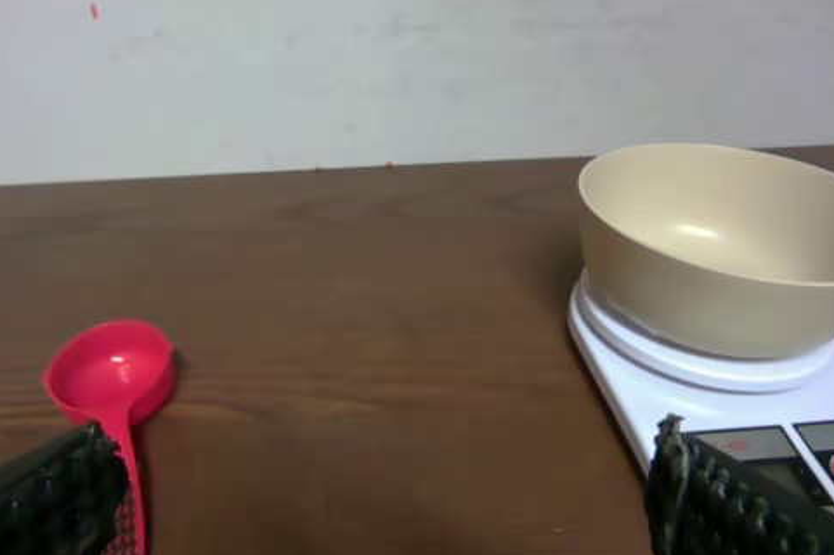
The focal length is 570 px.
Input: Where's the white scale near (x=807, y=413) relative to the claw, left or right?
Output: Right
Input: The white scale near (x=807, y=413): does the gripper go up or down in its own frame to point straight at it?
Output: Down
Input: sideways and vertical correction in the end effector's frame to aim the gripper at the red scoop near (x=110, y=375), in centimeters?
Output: 16.5 cm left / 13.2 cm down
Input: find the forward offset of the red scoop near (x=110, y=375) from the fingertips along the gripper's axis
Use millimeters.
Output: 198 mm
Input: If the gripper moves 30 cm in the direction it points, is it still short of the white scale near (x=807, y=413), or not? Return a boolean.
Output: False
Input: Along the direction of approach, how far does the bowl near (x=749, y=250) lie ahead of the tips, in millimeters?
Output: 268 mm
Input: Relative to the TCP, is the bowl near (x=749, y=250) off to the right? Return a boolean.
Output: True
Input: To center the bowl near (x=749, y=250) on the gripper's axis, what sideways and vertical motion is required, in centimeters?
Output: 23.9 cm right / 8.2 cm down
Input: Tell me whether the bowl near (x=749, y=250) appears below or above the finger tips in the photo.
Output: Above
